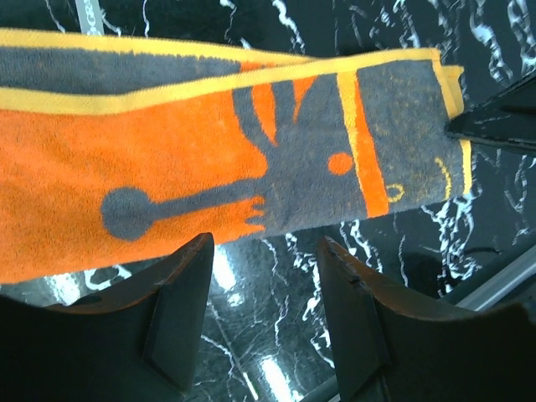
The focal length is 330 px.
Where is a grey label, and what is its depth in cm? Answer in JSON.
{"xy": [86, 17], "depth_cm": 18.9}
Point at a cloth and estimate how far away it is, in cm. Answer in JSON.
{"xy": [142, 144], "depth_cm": 20.3}
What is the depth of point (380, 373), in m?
0.071
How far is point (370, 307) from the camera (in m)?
0.078
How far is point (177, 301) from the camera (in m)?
0.094
